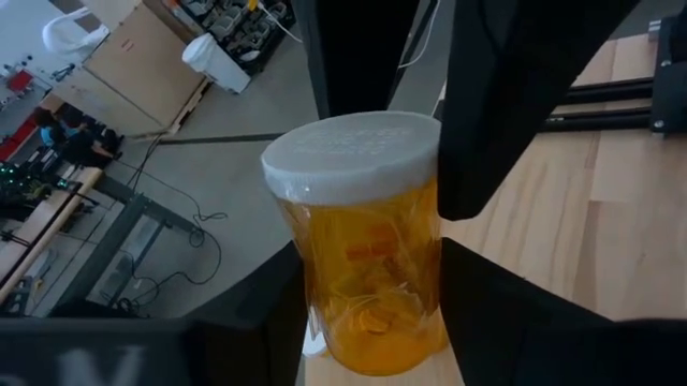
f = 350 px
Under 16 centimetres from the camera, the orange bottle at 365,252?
yes
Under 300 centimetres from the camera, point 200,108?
no
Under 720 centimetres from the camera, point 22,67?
yes
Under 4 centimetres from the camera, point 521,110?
no
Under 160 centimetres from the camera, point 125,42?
no
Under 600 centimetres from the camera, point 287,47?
yes
